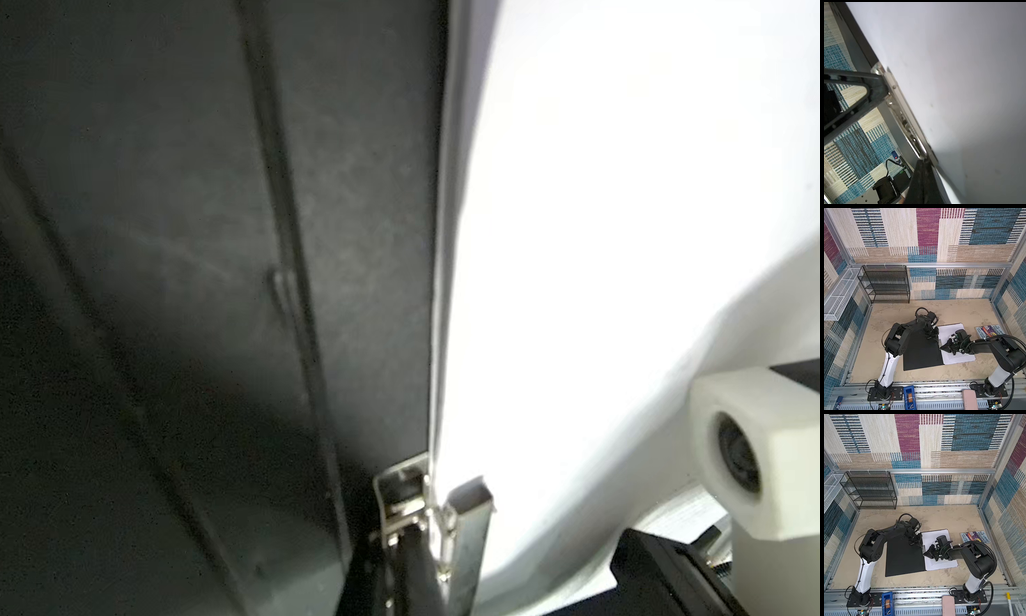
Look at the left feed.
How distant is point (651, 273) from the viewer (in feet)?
0.274

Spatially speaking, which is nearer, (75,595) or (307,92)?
(307,92)

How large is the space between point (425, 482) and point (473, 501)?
15 mm

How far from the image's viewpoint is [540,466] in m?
0.114

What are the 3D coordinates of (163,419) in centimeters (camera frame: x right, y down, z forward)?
(-3.2, 1.3, 6.1)

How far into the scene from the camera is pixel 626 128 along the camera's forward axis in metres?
0.060

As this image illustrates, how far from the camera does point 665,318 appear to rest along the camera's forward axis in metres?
0.097

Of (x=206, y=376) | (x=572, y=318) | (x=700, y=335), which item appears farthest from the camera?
(x=700, y=335)

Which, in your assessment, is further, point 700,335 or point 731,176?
point 700,335

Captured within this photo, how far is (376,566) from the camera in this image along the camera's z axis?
8.3 centimetres

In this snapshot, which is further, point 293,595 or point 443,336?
point 293,595

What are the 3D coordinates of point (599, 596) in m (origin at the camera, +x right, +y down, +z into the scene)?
(0.057, 0.081, 0.145)

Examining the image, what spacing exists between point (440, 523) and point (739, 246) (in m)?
0.081

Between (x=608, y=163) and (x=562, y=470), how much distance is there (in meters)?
0.082

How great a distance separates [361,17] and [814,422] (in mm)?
116

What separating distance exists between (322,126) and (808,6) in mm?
67

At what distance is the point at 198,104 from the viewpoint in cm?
4.1

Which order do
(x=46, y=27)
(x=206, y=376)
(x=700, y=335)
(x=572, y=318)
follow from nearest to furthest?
1. (x=46, y=27)
2. (x=206, y=376)
3. (x=572, y=318)
4. (x=700, y=335)

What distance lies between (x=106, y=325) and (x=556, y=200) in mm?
57

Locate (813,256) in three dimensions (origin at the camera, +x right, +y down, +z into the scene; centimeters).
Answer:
(9.4, -1.1, 10.9)

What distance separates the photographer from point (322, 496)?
3.35 inches

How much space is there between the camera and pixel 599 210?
6.8cm

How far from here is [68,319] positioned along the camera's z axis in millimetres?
47
